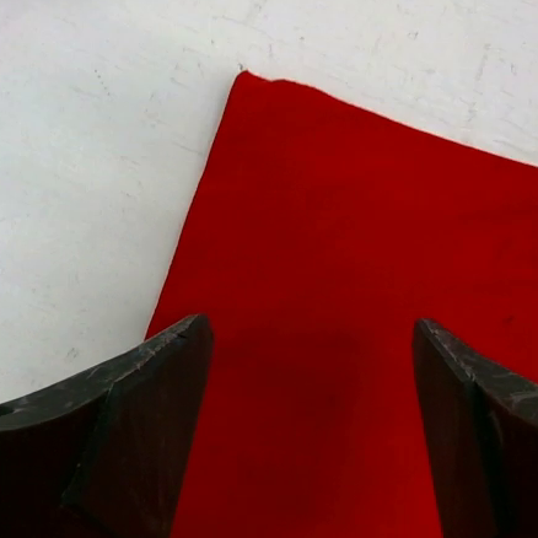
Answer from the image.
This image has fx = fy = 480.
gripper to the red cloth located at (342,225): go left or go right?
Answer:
right
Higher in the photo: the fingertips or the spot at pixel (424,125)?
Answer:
the spot at pixel (424,125)
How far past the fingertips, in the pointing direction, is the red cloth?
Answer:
65 millimeters
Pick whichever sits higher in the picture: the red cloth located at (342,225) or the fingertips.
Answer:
the red cloth located at (342,225)
